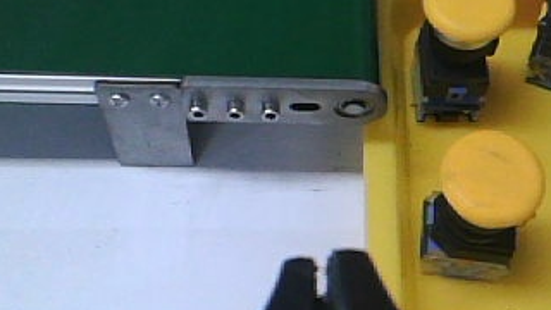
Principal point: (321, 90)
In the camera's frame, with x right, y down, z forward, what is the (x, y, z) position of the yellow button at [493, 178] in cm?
(6.1, 3.1, 30.3)
